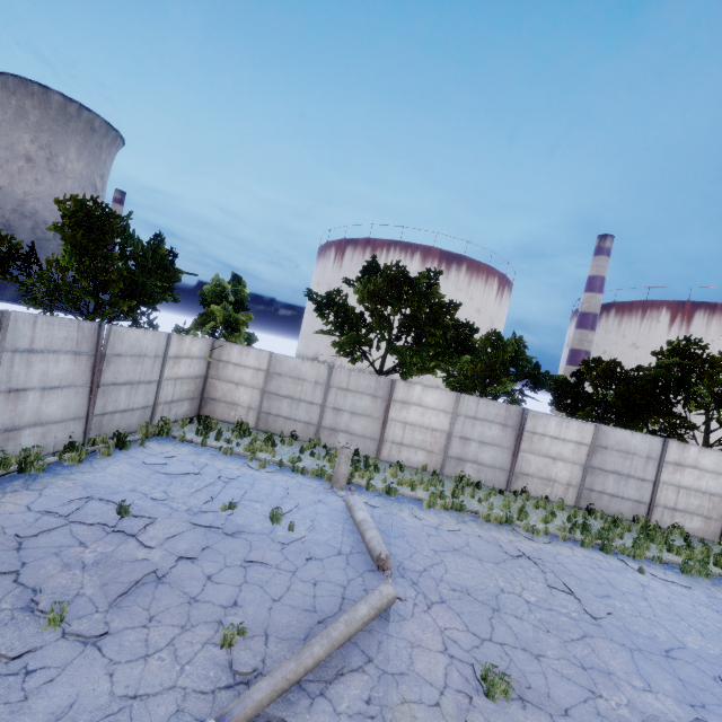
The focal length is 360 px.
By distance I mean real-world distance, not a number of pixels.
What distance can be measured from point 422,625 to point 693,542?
14.7 meters

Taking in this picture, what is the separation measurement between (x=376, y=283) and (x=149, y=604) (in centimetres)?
1423

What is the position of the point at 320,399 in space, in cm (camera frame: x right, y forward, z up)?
(-183, 1648, -178)

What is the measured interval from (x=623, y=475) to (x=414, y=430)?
893 cm

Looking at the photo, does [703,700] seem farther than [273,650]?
Yes

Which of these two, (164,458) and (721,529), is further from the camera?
(721,529)

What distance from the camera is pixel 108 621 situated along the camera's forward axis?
5.11 meters

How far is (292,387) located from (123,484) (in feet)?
27.1

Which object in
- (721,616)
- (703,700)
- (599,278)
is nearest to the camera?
(703,700)

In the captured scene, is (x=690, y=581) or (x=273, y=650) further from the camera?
(x=690, y=581)

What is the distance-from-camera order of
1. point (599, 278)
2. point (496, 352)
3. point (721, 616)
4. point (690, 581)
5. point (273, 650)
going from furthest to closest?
point (599, 278)
point (496, 352)
point (690, 581)
point (721, 616)
point (273, 650)

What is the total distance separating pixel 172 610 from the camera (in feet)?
18.1

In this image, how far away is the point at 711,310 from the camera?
74750 millimetres

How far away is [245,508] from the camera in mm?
9094

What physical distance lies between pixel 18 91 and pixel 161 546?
107509 millimetres

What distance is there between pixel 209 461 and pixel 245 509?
11.3 ft

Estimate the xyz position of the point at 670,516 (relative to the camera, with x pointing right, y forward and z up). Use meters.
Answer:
(12.95, 15.09, -6.49)

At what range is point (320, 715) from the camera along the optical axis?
4.44 m

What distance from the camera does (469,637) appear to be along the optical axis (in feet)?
20.8

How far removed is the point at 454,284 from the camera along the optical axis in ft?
259

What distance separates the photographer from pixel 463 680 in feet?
17.7

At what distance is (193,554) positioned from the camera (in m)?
6.91

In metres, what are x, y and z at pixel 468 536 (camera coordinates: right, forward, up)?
(3.11, 10.42, -5.06)
